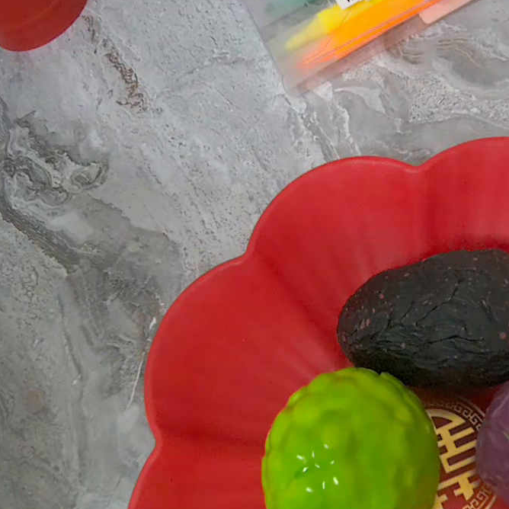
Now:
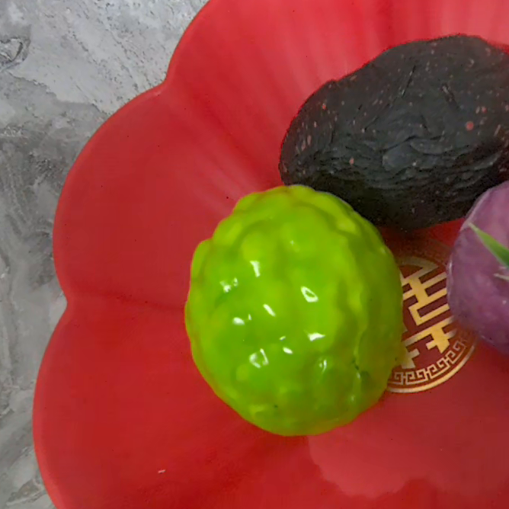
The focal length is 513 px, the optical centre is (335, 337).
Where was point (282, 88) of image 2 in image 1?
[342, 263]
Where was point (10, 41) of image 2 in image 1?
[90, 165]
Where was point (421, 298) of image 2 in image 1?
[451, 448]
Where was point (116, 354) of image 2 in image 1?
[194, 489]
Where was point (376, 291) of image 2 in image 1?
[423, 468]
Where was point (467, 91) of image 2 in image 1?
[502, 306]
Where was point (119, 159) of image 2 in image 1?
[204, 317]
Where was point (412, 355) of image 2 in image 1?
[441, 500]
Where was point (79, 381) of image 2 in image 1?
out of view
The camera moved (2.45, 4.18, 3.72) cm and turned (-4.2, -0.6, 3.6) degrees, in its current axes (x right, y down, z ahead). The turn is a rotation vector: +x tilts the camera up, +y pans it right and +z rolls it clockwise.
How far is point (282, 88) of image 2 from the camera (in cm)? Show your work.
Same point in image 1: (342, 263)
Lens distortion: small, but non-square pixels can throw off triangulation
Depth ≈ 21.0 cm
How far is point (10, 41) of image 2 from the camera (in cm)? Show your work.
Same point in image 1: (90, 165)
Lens distortion: small, but non-square pixels can throw off triangulation
Depth ≈ 31.2 cm
